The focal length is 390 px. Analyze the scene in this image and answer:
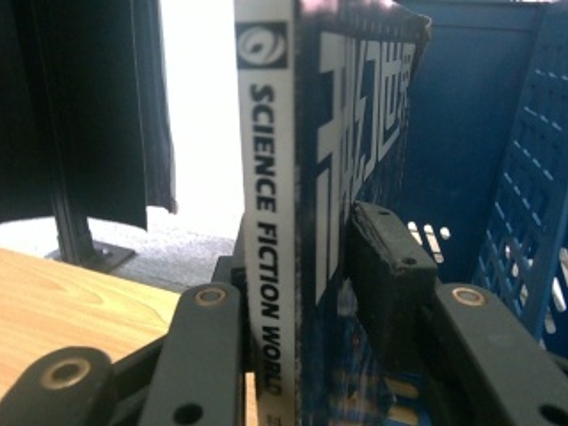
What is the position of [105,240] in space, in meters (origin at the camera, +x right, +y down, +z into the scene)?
(-0.771, 0.119, 1.663)

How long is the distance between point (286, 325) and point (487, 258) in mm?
199

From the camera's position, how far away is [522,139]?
0.196 meters

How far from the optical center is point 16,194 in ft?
4.424

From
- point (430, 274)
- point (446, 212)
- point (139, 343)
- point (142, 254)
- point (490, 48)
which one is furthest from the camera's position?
point (142, 254)

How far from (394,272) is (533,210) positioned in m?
0.127

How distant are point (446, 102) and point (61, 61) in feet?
4.590

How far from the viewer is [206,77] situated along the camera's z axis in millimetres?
1702

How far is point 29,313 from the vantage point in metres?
0.361

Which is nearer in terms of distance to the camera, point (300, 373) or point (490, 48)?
point (300, 373)

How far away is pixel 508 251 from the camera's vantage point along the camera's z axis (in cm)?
18.9

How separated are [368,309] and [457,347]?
2.5cm

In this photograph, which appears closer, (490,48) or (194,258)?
(490,48)

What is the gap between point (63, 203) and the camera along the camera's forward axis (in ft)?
4.595

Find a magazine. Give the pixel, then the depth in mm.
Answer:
(268, 134), 53 mm

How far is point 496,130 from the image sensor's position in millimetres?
222

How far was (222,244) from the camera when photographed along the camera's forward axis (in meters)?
1.692

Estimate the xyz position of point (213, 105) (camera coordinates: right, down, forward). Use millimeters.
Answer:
(-316, -485, 1739)
